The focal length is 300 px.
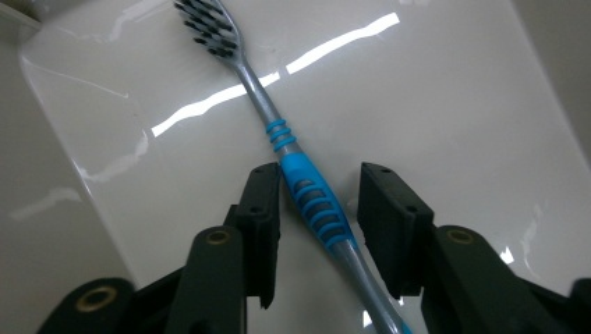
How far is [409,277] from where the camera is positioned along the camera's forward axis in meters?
0.073

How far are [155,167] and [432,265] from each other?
3.97 inches

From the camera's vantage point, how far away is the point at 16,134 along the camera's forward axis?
0.102 m

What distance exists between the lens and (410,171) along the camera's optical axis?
11.8 centimetres

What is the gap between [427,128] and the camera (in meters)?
0.117

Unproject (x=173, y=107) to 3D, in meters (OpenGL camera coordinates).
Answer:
(-0.047, 0.023, -0.116)

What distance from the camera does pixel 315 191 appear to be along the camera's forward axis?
94 millimetres

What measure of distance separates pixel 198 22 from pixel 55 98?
0.208ft

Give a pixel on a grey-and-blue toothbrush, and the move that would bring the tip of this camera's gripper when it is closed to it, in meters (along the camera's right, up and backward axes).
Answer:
(312,201), offset (-0.004, -0.003, 0.021)

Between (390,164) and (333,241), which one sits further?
(390,164)

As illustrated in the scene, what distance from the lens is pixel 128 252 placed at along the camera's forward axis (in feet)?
0.386

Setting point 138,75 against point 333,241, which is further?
point 138,75

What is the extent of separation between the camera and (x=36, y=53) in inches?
4.52

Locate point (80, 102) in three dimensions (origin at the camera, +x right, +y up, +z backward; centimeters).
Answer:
(-8.4, 2.5, -11.7)

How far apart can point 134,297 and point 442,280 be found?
59mm

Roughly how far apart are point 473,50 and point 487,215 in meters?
0.064

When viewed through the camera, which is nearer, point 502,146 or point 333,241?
point 333,241

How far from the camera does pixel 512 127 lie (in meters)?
0.117
